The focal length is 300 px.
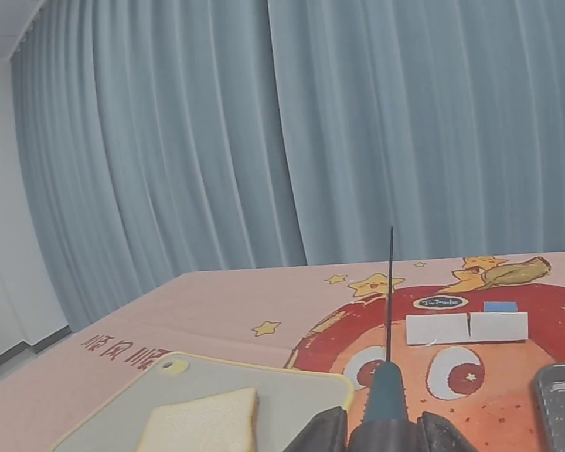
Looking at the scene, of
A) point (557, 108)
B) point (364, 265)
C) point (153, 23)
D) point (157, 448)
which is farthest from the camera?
point (153, 23)

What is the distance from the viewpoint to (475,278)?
35.5 cm

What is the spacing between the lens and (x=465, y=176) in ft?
2.685

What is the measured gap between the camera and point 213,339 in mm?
392

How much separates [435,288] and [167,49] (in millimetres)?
1541

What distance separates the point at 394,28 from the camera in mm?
819

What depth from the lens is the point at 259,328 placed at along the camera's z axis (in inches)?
15.35

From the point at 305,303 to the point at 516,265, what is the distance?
0.318 m

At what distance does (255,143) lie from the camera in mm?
1166

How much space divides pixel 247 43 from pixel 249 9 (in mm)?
132

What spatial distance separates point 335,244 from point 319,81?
58.0 cm

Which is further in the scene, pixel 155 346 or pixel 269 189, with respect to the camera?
pixel 269 189

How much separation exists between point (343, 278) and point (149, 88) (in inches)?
57.24

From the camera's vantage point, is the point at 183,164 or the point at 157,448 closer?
the point at 157,448

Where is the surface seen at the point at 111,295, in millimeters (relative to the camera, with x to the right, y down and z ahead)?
(-1258, 460, 2164)

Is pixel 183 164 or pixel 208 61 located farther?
pixel 183 164

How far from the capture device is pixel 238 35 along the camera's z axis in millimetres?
1115

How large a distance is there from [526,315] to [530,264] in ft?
0.660

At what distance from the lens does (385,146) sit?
97.7 cm

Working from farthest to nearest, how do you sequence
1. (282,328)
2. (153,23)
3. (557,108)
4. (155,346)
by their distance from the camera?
(153,23)
(557,108)
(155,346)
(282,328)

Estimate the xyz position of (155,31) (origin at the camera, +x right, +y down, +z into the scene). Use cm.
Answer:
(-65.0, -90.2, 135.3)

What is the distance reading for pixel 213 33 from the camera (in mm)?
1159

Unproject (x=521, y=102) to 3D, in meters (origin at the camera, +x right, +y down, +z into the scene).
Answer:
(0.660, -0.391, 0.678)
